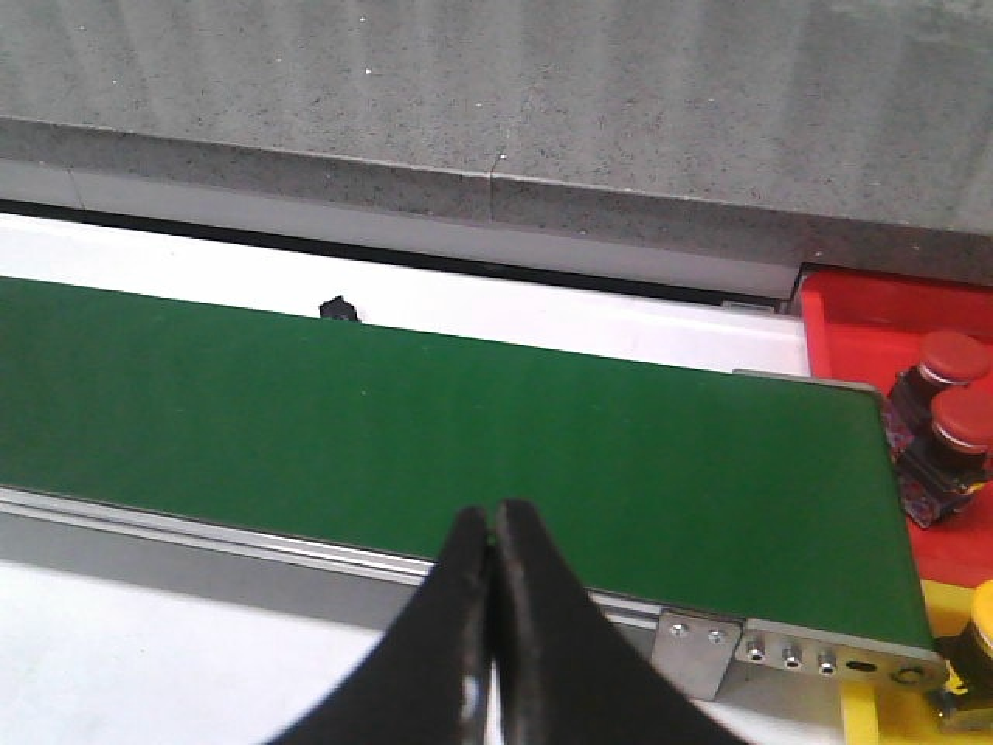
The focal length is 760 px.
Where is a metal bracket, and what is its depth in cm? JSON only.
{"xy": [694, 643], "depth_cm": 32.3}
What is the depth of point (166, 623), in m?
0.384
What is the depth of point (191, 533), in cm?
34.9
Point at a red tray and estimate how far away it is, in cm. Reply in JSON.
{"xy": [866, 322], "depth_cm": 53.8}
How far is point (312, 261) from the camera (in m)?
0.612
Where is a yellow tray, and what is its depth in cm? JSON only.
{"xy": [880, 717], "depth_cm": 34.4}
